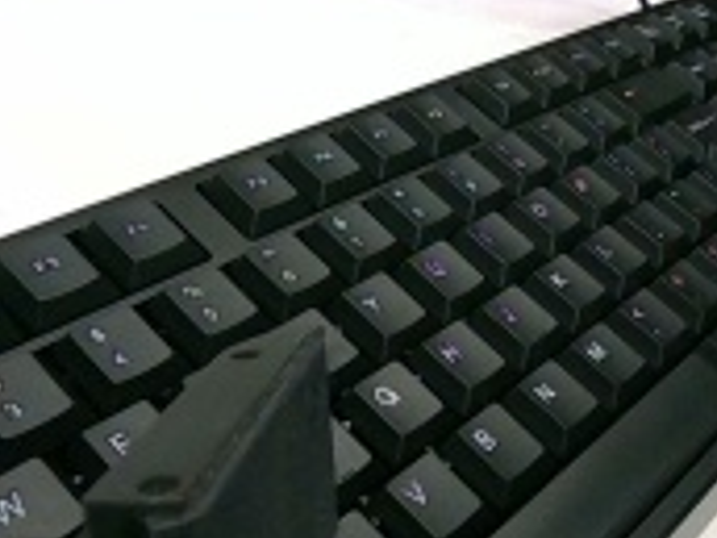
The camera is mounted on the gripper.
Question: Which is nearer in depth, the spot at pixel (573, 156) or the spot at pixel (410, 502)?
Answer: the spot at pixel (410, 502)

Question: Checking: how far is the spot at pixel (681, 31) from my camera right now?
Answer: 309 mm

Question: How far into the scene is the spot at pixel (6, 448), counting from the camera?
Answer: 154 mm

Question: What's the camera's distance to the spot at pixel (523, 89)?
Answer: 257 mm

